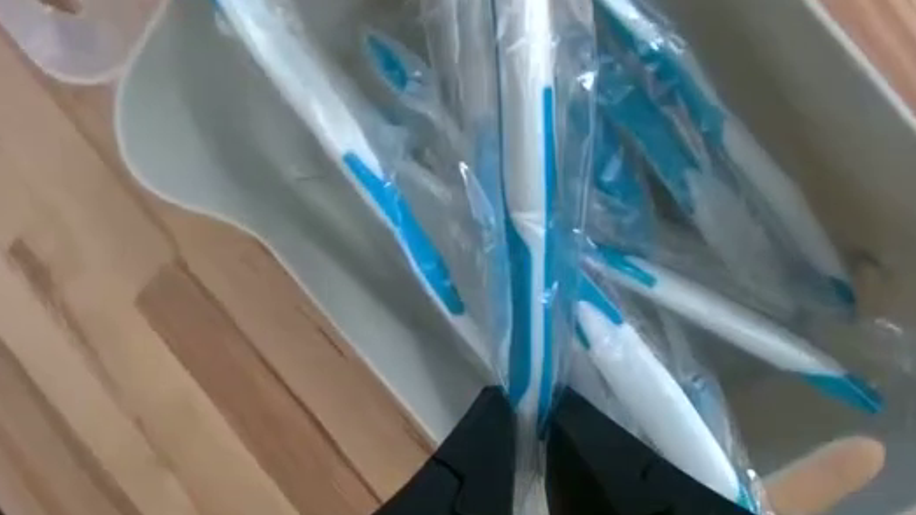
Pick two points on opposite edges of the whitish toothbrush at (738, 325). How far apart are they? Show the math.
Real size ≈ 8.0 cm
Opposite edges: (597, 250), (881, 402)
Size in the image = √((881 - 597)² + (402 - 250)²) = 322 px
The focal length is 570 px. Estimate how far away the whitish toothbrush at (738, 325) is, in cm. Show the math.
Distance from the camera = focal length · real size / size in the image = 570 · 8.0 / 322 = 14.2 cm
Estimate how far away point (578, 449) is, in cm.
7.6
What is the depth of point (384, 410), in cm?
24.2
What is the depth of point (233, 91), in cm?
16.6
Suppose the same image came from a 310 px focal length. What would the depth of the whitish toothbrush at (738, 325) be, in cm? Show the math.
Distance from the camera = focal length · real size / size in the image = 310 · 8.0 / 322 = 7.7 cm
